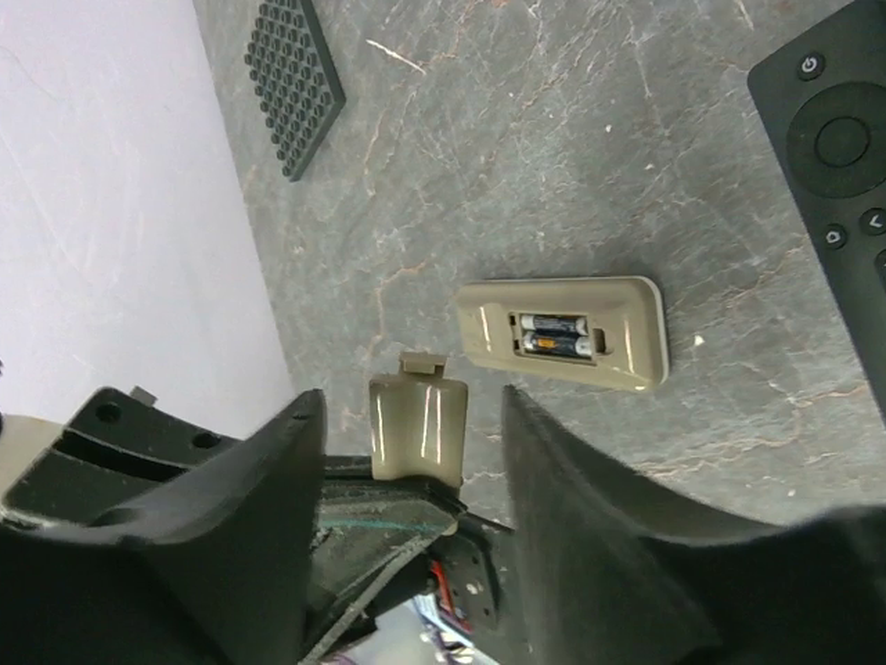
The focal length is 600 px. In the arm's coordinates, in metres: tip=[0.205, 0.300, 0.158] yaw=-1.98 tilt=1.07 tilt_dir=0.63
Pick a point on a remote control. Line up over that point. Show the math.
Remote control: at (839, 90)
Where the gripper would land: (455, 389)
Gap right in the picture ≈ 0.019 m
Gap up in the picture ≈ 0.070 m
Picture right, in the arm's axes = (cos(yaw), sin(yaw)) = (cos(-1.98), sin(-1.98)) = (-0.398, -0.917)
Picture up, in the arm's axes = (-sin(yaw), cos(yaw)) = (0.917, -0.398)
Move = gap right * picture right + gap up * picture up = 0.019 * (-0.398, -0.917) + 0.070 * (0.917, -0.398) = (0.057, -0.045) m
Goal = tip + move = (0.205, 0.300) + (0.057, -0.045) = (0.262, 0.255) m
Distance to move = sqrt(0.057^2 + (-0.045)^2) = 0.073 m
Lined up to begin with (within 0.02 m)? 0.073 >= 0.02, so no
